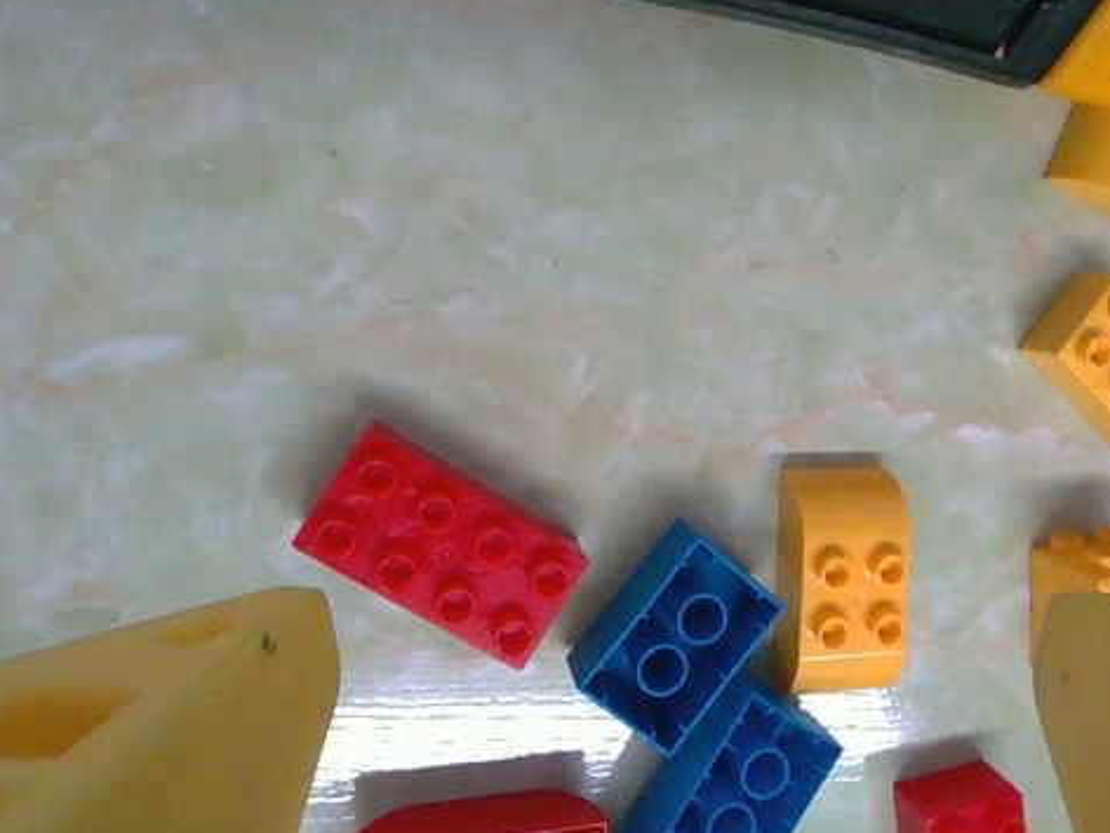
[request] Determine whether the red lego at (443, 542) is narrower than 5.1 centimeters.
[reply] Yes.
[request] Determine whether the yellow lego at (845, 577) is narrower than 5.5 centimeters.
[reply] Yes.
[request] From the camera, how far is the red lego at (443, 542)? Give it in cm.
[reply] 22.1 centimeters.
[request] Let me know the length of the red lego at (443, 542). Give it in cm.
[reply] 6.4 centimeters.
[request] Quick question, how long is the yellow lego at (845, 577)? Give it in cm.
[reply] 6.3 centimeters.
